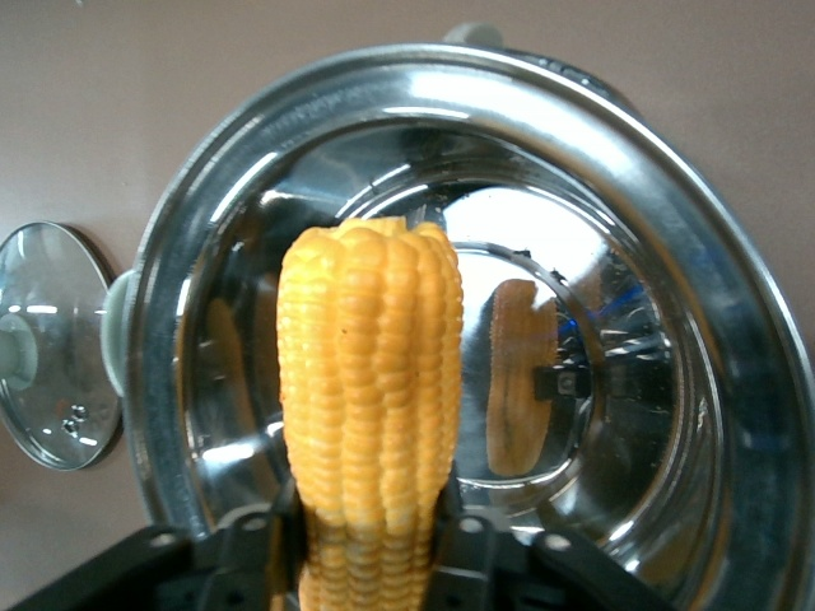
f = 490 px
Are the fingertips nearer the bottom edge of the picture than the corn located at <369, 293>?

yes

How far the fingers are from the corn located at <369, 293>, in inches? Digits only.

3.3

